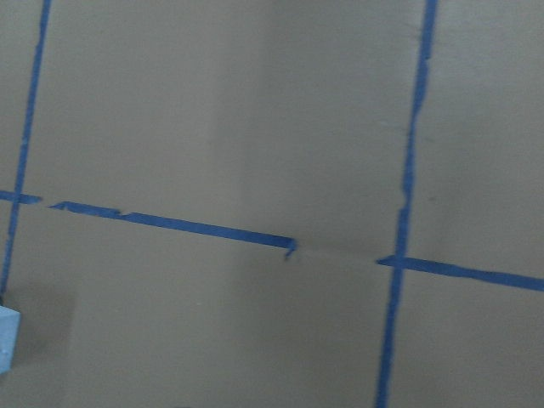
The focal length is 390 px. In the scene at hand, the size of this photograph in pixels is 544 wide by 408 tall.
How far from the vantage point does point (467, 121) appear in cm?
32.1

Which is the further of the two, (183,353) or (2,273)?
(2,273)

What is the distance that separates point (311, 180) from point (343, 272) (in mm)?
83

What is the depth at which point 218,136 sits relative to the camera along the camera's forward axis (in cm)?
36.4

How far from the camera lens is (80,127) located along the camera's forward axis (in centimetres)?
39.5

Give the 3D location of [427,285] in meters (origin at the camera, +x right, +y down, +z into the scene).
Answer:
(0.125, 0.067, 0.320)

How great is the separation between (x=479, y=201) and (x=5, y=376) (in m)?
0.481

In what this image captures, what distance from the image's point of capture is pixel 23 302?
0.399 metres

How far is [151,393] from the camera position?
0.364 m

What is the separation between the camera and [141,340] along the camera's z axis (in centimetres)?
37.0

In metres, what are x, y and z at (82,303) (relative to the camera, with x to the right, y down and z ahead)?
(-0.188, 0.099, 0.386)

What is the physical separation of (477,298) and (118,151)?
0.346 meters

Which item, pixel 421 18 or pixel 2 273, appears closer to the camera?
pixel 421 18

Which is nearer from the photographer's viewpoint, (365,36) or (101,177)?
(365,36)

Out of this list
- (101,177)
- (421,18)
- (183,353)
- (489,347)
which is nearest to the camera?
(489,347)

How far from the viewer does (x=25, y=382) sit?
393 millimetres

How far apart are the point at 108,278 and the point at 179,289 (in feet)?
0.247

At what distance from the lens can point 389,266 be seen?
0.326m

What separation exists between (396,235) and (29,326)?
36.9cm

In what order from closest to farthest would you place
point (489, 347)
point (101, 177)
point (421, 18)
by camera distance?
point (489, 347) < point (421, 18) < point (101, 177)

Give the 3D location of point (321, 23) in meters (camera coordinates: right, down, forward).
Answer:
(0.043, -0.160, 0.350)

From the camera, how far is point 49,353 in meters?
0.389

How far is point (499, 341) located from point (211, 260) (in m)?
0.246
